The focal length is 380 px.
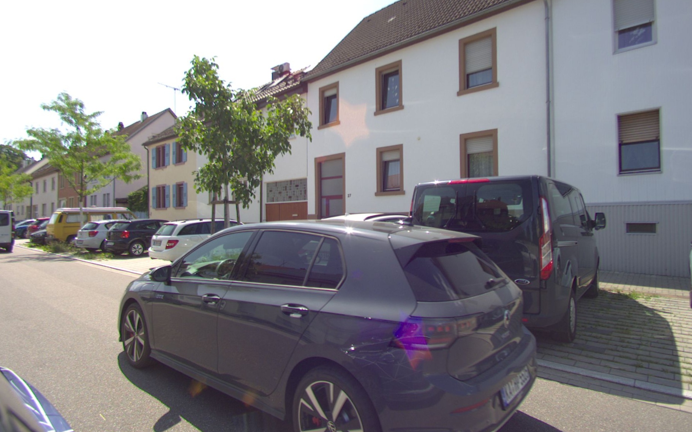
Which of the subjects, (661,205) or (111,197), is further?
(111,197)

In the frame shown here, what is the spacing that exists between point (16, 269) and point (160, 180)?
54.3 ft

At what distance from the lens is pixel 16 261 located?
1440cm

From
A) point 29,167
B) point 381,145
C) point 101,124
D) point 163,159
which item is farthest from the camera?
point 29,167

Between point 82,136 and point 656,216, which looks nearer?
point 656,216

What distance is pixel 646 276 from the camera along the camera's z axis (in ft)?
30.9

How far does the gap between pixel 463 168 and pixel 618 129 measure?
4.06 m

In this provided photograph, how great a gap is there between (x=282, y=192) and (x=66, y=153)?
1000cm

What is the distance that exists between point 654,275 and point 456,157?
5.90 metres

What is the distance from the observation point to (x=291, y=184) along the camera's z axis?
18.1 m

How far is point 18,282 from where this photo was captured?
29.9 ft

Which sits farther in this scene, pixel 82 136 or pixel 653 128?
pixel 82 136

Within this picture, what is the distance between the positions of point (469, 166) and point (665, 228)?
513 centimetres

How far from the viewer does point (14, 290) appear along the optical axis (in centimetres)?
805

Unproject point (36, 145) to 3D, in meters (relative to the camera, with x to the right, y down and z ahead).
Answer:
(-13.29, -2.97, 15.85)

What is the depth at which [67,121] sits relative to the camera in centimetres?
1797

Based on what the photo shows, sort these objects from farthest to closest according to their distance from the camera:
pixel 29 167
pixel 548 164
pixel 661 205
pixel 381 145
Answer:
pixel 29 167 > pixel 381 145 > pixel 548 164 > pixel 661 205

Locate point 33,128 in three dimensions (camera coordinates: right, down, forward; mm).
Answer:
(-14163, -3886, 16723)

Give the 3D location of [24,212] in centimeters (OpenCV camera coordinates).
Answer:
(-4891, -44, 5627)

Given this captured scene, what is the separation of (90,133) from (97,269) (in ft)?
32.8

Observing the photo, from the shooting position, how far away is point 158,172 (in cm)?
2759

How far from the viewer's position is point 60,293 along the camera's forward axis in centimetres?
782

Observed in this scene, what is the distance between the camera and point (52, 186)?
154ft
